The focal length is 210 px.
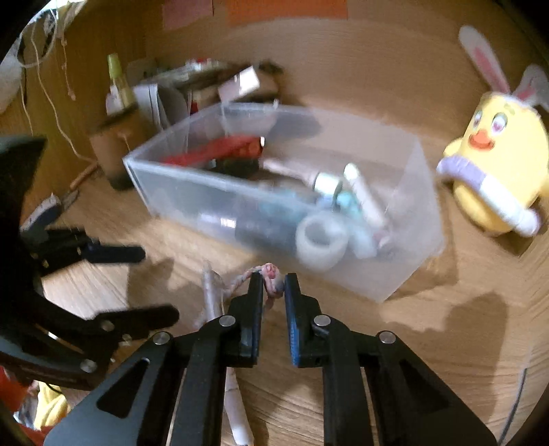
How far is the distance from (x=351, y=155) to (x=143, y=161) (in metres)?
0.228

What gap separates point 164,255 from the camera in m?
0.183

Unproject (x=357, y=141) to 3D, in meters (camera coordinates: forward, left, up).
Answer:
(0.210, -0.097, 0.097)

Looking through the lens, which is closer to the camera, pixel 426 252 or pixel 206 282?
pixel 426 252

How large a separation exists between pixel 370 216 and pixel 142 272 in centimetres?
21.3

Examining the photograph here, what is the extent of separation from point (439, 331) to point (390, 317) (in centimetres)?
4.9

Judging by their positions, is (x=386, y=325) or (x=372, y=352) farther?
(x=386, y=325)

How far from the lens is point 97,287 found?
158 mm

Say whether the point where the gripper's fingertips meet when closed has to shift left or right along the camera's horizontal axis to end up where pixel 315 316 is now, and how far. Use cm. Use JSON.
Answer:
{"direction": "right", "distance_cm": 1.8}

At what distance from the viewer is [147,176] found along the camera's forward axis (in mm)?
162

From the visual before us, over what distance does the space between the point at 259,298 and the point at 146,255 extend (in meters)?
0.148

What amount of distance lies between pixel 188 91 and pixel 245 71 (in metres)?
0.094

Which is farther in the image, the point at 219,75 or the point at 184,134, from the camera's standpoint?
the point at 219,75

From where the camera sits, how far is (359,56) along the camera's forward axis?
0.705 feet

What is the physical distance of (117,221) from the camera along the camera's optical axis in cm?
22.3

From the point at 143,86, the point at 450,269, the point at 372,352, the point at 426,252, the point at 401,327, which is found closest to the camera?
the point at 372,352

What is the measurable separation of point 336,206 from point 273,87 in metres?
0.241

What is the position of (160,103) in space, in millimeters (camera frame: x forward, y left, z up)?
(235, 157, 178)

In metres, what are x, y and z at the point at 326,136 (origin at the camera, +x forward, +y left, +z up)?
(0.224, -0.064, 0.107)

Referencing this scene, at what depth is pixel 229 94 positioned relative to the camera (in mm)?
275

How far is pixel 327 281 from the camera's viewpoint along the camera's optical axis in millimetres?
154

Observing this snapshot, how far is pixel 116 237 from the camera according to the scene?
0.204m

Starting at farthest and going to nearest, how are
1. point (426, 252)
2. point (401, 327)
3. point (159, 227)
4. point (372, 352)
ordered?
point (159, 227) → point (401, 327) → point (426, 252) → point (372, 352)

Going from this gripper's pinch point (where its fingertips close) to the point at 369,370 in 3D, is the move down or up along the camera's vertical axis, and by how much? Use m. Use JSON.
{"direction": "down", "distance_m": 0.018}

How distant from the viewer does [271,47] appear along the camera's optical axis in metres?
0.256

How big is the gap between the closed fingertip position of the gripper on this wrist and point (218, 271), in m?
0.060

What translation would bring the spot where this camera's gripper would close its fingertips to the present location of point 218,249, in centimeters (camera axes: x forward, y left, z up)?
(5.6, 4.8, 1.8)
